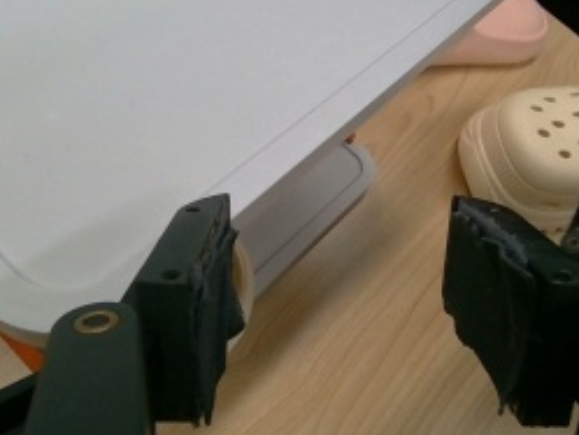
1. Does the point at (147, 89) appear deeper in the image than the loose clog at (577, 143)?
Nope
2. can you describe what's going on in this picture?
a dark two-fingered gripper is open over a light wood-grain surface. a big flat white panel with a rounded corner fills the upper left, with a grey piece showing underneath it. a cream shoe with holes sits on the right, and part of something pink is visible near the top.
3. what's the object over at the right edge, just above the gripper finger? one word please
clog
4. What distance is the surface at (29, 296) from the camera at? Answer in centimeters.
10.3 cm
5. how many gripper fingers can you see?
two fingers
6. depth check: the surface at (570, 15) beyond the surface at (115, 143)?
Yep
